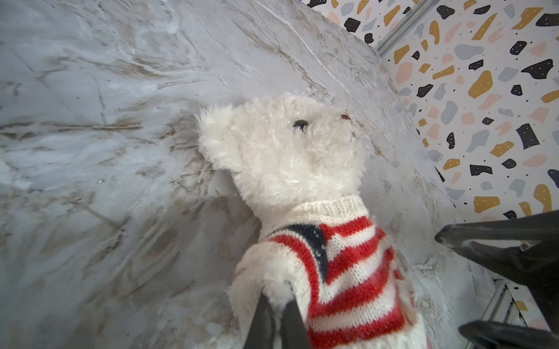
the spot at pixel column 96, row 73 depth estimate (cm) ... 16.9
camera range to the spot at pixel column 179, row 105 (cm) ... 20.0
the spot at pixel column 303, row 131 depth value (cm) ... 14.5
